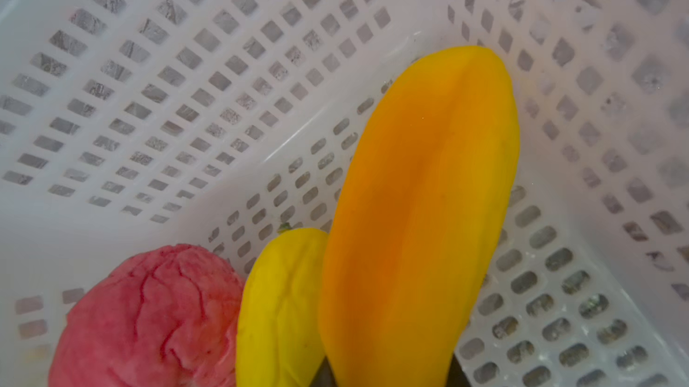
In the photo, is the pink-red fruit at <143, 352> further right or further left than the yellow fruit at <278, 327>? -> Left
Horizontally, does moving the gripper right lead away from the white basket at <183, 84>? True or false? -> True
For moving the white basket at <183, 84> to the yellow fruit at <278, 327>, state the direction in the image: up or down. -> Down
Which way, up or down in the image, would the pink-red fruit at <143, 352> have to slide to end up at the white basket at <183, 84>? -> Up
